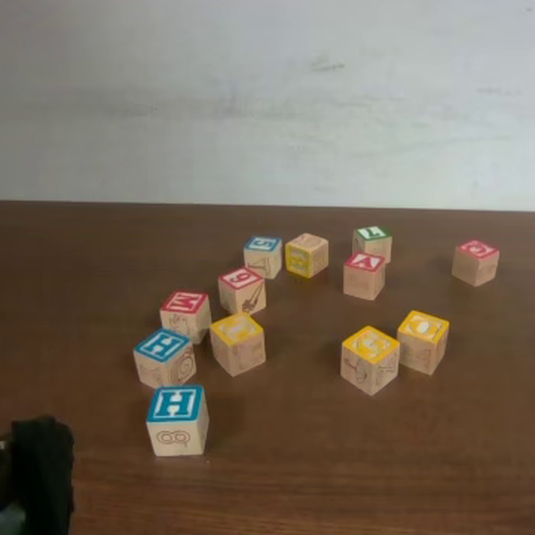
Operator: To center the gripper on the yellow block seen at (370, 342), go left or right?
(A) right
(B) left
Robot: (A) right
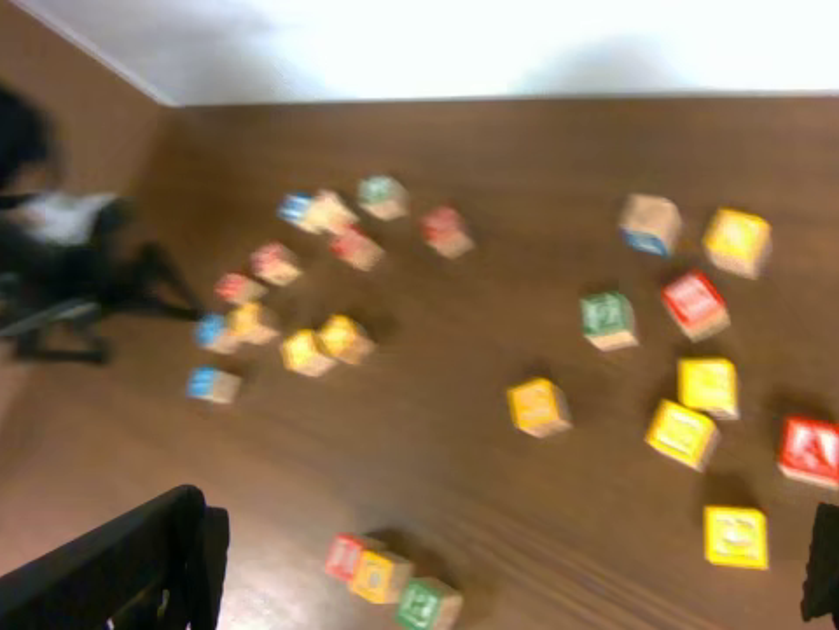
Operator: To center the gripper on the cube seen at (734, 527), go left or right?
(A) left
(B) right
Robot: (B) right
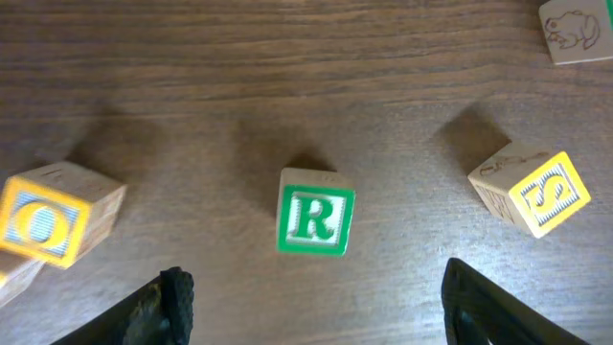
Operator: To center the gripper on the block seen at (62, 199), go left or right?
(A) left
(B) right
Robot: (A) left
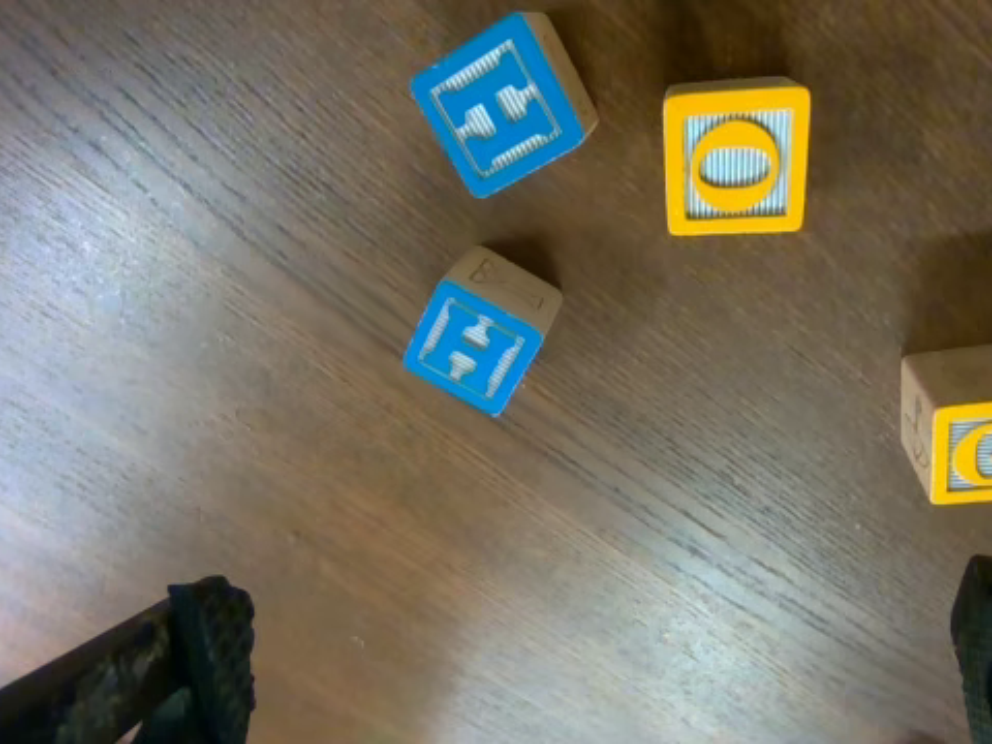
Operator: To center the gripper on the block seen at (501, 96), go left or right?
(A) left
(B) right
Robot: (A) left
